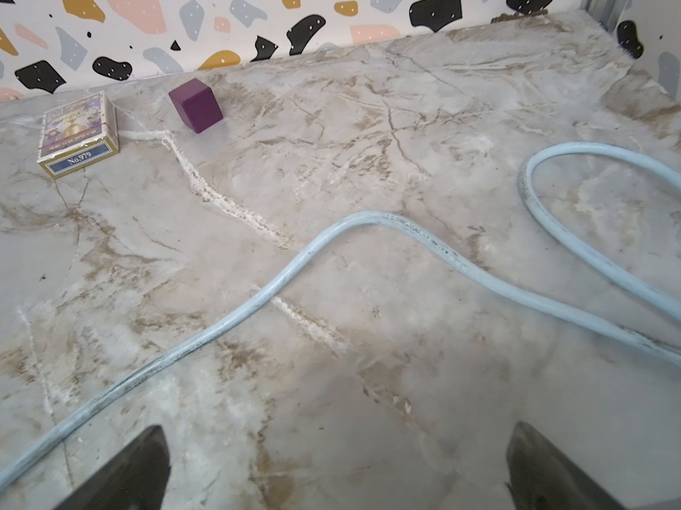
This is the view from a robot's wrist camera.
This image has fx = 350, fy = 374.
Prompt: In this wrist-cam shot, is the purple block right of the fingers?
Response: No.

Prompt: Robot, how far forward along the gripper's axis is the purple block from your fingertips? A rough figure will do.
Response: 254 mm ahead.

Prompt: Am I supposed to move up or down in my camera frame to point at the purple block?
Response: Go up.

